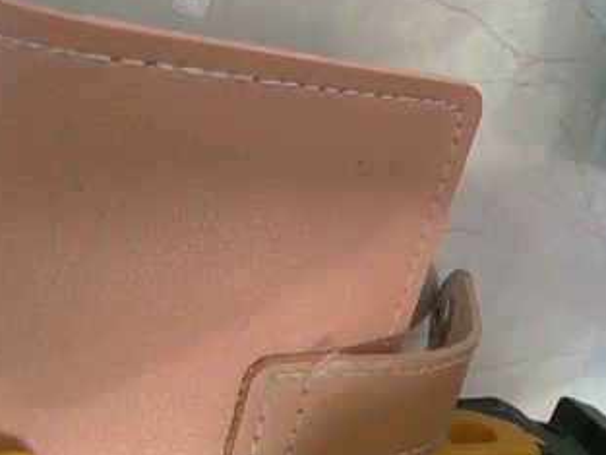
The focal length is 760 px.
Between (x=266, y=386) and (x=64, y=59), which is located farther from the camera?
(x=266, y=386)

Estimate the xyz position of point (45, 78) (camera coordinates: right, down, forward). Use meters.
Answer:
(-0.024, -0.014, 0.075)

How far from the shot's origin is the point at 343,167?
0.320 feet

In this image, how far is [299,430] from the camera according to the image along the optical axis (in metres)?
0.114

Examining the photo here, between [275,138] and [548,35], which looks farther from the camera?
[548,35]

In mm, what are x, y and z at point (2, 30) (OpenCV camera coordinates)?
(-27, -18, 72)

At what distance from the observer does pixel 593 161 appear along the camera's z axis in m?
0.201

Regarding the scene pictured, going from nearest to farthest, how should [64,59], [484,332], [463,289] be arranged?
[64,59] → [463,289] → [484,332]

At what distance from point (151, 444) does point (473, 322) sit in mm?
64

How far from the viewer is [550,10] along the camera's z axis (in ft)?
0.519

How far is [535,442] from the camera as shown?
0.144 meters

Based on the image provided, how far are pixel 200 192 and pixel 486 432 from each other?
87 millimetres

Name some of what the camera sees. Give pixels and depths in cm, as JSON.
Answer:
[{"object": "card holder", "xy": [138, 250], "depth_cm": 8.9}]

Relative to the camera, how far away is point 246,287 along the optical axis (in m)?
0.099

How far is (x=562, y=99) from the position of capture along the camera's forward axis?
176 mm

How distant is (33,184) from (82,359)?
23mm

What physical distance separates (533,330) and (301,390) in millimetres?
125

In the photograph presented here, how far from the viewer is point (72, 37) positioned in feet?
0.244
